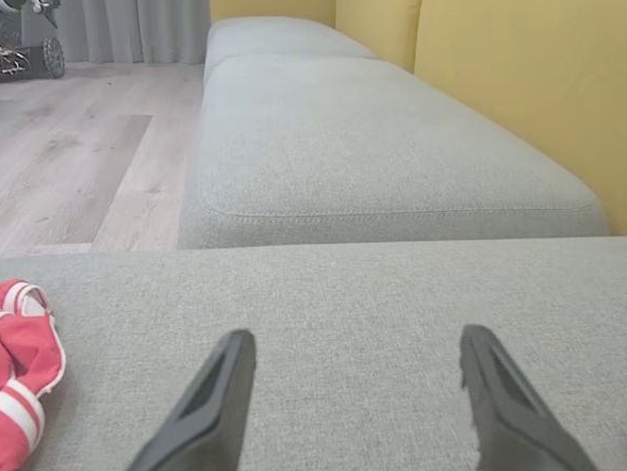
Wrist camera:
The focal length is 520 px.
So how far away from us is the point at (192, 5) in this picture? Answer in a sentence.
By my estimate, the point at (192, 5) is 140.0 inches from the camera.
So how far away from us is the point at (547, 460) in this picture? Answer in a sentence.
By my estimate, the point at (547, 460) is 2.7 inches from the camera.
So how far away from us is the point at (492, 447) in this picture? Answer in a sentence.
By my estimate, the point at (492, 447) is 3.1 inches from the camera.
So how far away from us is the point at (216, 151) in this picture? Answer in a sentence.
By my estimate, the point at (216, 151) is 30.1 inches from the camera.
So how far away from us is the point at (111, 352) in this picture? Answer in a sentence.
By my estimate, the point at (111, 352) is 12.1 inches from the camera.
